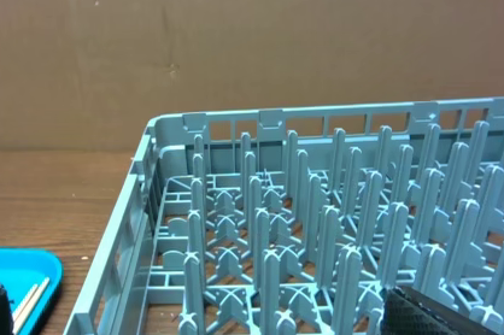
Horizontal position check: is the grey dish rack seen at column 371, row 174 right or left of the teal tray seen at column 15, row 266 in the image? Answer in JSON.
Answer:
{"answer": "right"}
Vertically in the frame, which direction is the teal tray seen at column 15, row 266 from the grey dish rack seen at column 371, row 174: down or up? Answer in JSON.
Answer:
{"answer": "down"}
